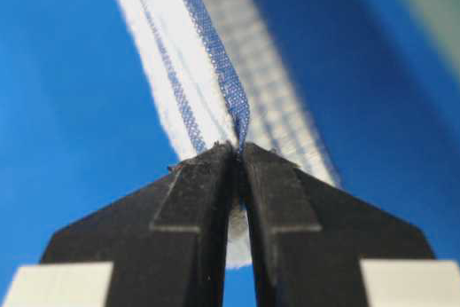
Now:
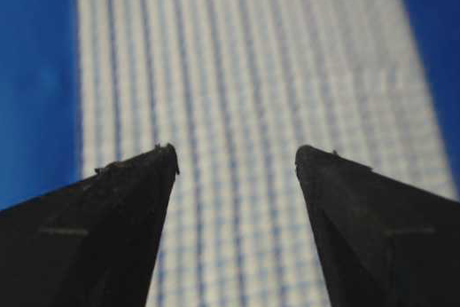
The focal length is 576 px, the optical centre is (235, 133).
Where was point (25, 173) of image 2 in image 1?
out of view
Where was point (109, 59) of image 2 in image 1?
out of view
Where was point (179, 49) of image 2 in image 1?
out of view
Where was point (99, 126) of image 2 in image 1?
out of view
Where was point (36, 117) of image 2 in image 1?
out of view
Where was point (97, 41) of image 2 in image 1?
out of view
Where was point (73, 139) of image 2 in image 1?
out of view
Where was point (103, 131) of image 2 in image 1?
out of view
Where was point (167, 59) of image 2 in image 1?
out of view
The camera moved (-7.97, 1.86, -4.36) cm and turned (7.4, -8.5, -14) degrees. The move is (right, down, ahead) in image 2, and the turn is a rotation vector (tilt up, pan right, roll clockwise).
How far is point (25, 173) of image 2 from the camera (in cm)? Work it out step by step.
Same point in image 1: out of view, so can't triangulate
Estimated depth ≈ 36.9 cm
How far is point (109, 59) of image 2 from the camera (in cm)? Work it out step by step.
Same point in image 1: out of view, so can't triangulate
Estimated depth ≈ 39.5 cm
